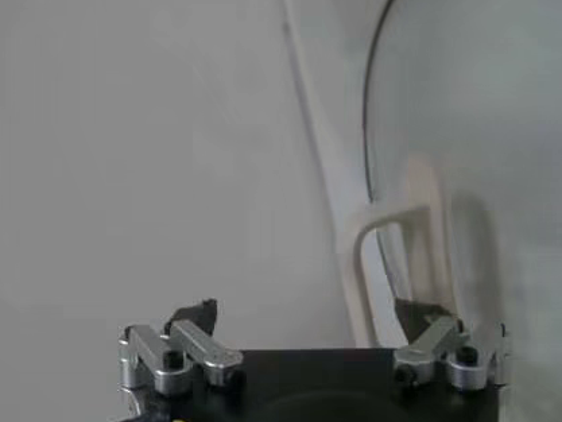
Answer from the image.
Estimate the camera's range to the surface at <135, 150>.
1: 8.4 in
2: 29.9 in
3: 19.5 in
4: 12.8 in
3

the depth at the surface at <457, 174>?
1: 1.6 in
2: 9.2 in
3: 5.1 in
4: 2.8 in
2

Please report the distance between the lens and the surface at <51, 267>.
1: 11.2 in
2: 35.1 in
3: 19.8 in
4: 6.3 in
3

